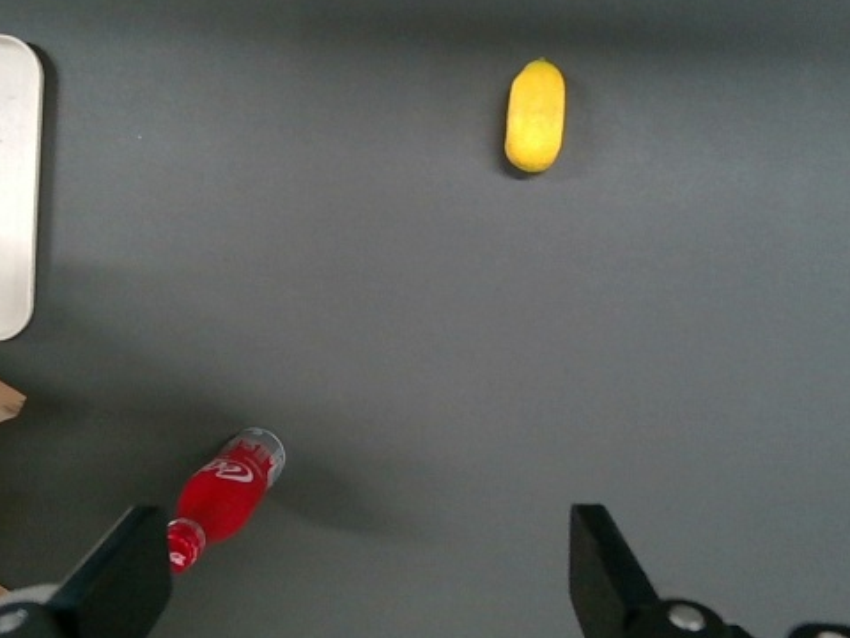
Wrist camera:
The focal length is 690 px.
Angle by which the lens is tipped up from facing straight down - 8 deg
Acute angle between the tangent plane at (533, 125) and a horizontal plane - 9 deg
